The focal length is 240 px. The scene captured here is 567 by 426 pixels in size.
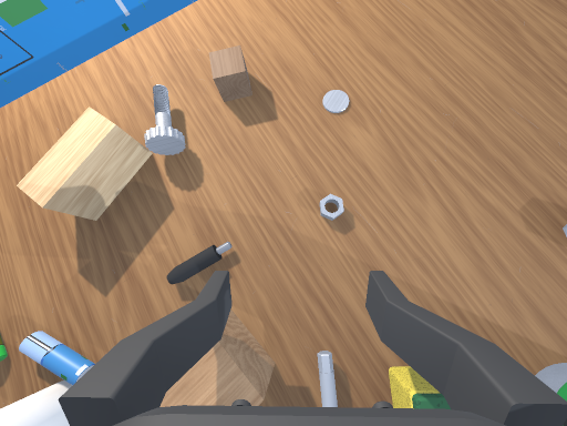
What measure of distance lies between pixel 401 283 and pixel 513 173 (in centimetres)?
11.8

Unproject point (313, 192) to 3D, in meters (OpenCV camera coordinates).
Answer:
(0.024, -0.016, 0.183)

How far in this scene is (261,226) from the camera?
7.08 inches

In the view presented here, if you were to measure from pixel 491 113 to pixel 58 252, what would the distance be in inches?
14.28

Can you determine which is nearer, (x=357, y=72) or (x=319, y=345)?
(x=319, y=345)

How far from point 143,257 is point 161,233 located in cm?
2.2

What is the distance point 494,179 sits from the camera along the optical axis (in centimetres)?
17.4

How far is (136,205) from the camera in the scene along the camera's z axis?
0.193 metres

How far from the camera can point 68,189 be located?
160 mm

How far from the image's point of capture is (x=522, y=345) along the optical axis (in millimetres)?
148

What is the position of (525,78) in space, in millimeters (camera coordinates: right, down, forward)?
(197, -110, 191)

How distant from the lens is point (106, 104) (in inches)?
8.64

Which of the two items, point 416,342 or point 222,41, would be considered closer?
point 416,342

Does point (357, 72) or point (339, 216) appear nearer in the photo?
point (339, 216)

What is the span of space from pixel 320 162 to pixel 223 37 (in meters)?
0.161

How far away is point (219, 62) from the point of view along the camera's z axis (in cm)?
18.7

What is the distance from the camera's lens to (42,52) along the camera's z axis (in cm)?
36.5
